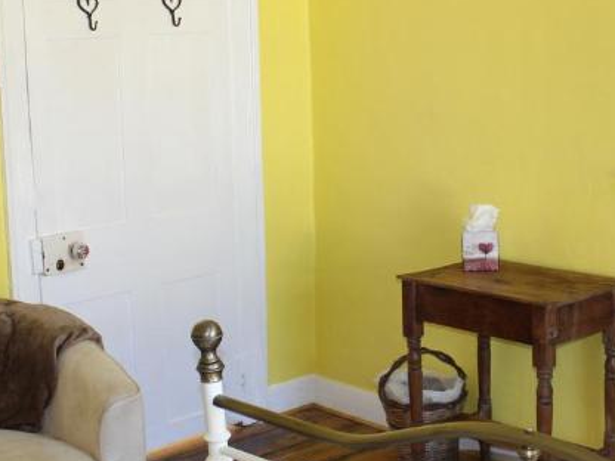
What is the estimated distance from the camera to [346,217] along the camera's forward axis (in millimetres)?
5408

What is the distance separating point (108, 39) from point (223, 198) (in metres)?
0.79

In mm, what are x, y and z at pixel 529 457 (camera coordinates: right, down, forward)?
(398, 406, 2406)

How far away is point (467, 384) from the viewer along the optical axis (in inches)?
199

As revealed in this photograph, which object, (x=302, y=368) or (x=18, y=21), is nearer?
(x=18, y=21)

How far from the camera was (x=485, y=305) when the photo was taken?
4.36 m

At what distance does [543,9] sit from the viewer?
4.55 metres

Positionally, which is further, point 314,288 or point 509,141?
point 314,288

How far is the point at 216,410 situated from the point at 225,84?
2.31 meters

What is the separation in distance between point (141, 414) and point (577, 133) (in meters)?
1.74

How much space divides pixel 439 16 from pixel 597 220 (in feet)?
3.21

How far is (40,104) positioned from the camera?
465cm

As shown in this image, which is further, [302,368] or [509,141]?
[302,368]

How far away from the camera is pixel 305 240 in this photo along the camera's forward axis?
5.55m

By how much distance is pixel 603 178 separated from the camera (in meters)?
4.44

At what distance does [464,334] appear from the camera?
16.6 feet

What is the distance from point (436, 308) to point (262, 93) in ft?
4.11

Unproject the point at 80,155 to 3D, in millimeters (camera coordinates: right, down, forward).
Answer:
(-786, -258, 4778)

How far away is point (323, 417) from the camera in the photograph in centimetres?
552

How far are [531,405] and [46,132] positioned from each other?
1943mm

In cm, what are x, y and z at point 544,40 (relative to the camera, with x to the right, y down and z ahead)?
(80, -64, 455)
